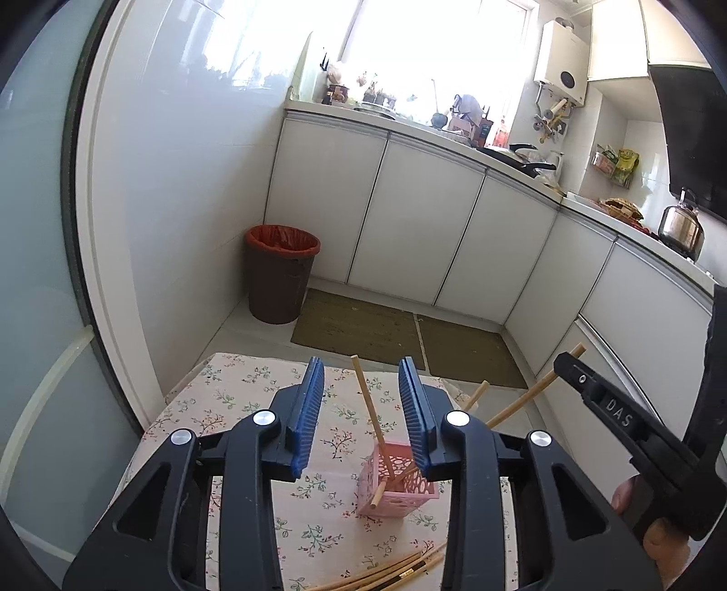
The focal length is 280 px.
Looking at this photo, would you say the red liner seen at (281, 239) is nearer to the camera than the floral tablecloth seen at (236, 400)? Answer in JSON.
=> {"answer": false}
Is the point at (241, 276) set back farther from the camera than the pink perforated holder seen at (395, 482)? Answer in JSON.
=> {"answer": true}
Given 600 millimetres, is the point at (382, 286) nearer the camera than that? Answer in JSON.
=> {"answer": false}
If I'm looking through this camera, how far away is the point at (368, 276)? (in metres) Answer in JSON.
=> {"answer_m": 1.183}
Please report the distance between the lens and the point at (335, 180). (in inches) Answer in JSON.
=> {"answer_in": 38.6}
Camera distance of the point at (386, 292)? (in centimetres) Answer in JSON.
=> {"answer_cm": 122.1}
